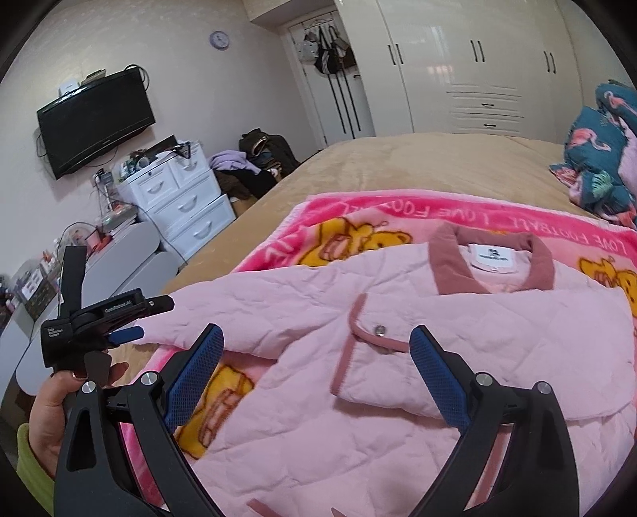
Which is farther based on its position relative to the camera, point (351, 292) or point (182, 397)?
point (351, 292)

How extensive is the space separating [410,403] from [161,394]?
215 millimetres

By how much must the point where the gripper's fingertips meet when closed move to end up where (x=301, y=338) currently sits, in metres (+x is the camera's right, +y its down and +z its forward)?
(-0.021, 0.067, 0.190)

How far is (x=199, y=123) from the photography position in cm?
159.7

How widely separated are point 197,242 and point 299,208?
0.961m

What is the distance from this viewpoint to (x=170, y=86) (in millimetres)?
1258

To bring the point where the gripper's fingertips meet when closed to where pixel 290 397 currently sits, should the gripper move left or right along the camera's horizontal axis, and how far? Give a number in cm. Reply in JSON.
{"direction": "left", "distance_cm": 3.2}

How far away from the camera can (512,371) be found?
0.170 metres

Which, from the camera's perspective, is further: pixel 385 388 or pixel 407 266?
pixel 407 266

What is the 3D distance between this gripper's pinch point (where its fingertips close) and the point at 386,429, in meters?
0.170

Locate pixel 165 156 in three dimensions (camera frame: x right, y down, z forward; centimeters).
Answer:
(-87.2, -60.7, 111.5)

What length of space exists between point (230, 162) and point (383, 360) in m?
1.654

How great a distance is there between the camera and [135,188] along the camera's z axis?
39.44 inches

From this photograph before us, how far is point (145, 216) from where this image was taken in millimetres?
1081

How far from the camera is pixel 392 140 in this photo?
122.5cm

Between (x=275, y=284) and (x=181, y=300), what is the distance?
0.707 feet

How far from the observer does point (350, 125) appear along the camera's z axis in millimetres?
2813

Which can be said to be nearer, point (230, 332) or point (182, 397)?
point (182, 397)

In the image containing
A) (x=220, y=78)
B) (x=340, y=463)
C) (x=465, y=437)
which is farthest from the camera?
(x=220, y=78)

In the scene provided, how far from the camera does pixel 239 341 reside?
32.4cm

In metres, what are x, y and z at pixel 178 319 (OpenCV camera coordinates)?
(-0.259, 0.109, 0.399)

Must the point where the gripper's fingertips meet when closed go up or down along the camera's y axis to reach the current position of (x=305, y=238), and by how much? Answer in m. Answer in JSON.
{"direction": "up", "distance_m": 0.087}

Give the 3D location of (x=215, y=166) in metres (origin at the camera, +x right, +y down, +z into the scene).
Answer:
(-0.693, -0.655, 1.496)

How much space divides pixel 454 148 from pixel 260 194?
4.097ft

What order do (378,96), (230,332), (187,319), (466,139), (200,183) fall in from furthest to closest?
(378,96)
(200,183)
(466,139)
(187,319)
(230,332)

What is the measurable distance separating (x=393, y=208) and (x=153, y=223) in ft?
3.848

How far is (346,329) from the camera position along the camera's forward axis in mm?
316
